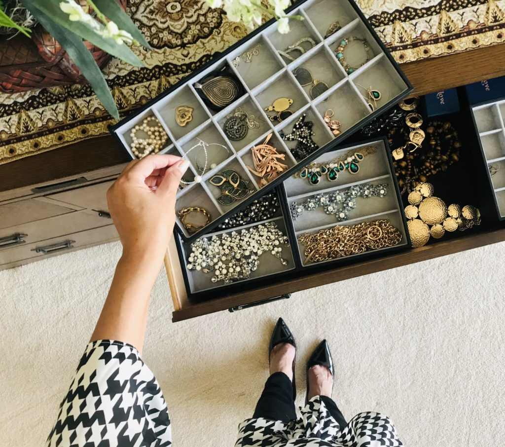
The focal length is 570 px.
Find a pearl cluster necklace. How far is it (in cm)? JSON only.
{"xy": [236, 252], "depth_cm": 88.1}
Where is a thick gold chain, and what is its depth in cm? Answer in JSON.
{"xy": [348, 240], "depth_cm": 87.4}
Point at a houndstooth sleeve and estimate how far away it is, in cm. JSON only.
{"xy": [112, 401], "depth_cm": 62.5}
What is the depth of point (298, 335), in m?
1.161
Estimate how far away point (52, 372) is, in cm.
114.0
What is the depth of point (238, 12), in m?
0.550
